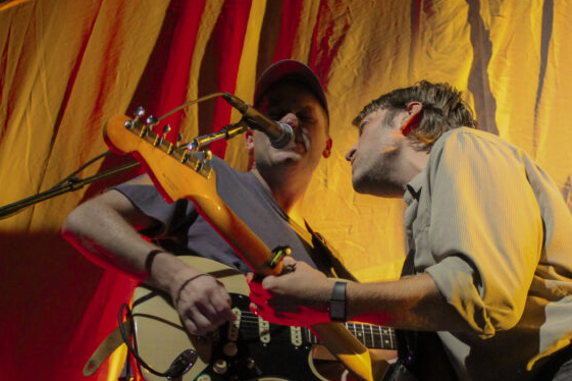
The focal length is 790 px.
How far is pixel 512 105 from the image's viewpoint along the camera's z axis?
2467 millimetres

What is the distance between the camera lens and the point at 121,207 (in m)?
1.96

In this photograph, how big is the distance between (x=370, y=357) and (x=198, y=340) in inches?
15.3

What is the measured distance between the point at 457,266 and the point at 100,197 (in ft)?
3.54

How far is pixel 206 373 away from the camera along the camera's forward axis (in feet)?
5.56

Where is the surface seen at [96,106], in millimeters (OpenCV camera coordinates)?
(-754, -333, 3254)

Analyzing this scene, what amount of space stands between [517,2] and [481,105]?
1.36 ft

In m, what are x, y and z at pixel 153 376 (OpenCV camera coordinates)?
(-0.28, 0.40, 1.69)

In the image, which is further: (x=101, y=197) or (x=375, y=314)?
(x=101, y=197)

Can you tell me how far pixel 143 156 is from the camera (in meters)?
1.61

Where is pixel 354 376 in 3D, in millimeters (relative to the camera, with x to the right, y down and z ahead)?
(154, 419, 1748)

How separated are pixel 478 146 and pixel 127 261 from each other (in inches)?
34.6

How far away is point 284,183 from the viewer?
2305 millimetres

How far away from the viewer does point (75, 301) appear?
279 cm

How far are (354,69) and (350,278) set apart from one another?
945 mm

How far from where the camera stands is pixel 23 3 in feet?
12.8

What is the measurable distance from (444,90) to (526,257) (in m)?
0.77

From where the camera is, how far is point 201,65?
10.3ft

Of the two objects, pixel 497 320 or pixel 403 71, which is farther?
pixel 403 71

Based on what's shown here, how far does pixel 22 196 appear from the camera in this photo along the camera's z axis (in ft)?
10.4

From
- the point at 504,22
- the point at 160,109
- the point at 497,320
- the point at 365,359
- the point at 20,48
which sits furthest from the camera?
the point at 20,48

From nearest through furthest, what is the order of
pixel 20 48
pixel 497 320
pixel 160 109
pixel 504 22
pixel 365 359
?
pixel 497 320 → pixel 365 359 → pixel 504 22 → pixel 160 109 → pixel 20 48

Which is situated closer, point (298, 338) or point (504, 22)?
point (298, 338)
